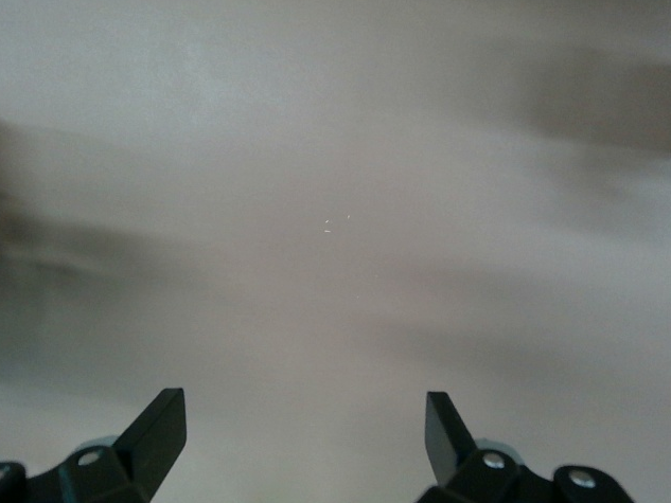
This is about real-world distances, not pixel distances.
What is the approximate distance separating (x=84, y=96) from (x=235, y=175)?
202 millimetres

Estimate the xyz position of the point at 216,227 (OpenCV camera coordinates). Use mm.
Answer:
(-148, -30, 510)

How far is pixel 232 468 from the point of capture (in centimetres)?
58.4

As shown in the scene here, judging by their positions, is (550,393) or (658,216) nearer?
(658,216)

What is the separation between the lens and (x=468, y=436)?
4.61 inches

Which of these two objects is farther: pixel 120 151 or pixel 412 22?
pixel 120 151

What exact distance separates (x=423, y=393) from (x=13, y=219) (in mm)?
578

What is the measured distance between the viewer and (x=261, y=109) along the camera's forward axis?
47.8cm

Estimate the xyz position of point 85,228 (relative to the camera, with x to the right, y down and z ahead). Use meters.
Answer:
(-0.319, -0.030, 0.520)

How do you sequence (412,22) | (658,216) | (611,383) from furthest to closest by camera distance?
(611,383) → (658,216) → (412,22)

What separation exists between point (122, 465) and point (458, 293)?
453 millimetres

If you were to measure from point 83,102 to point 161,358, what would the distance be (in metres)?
0.337

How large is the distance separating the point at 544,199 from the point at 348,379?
333mm

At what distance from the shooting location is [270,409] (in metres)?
0.560

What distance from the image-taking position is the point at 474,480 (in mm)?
97

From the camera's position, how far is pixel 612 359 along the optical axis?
0.519m

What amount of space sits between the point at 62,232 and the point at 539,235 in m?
0.597

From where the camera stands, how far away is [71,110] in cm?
49.0

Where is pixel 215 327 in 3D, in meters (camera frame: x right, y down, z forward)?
(-0.158, 0.101, 0.539)

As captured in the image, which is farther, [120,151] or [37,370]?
[37,370]

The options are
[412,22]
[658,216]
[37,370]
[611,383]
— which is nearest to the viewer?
[412,22]

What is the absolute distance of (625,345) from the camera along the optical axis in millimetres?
514

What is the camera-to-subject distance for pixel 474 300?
512mm
